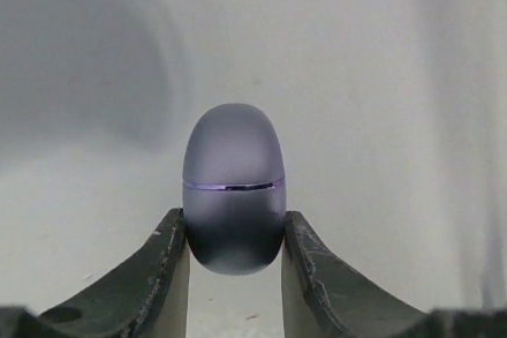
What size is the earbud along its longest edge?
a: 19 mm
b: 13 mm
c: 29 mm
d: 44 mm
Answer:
d
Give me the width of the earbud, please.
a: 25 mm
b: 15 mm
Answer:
a
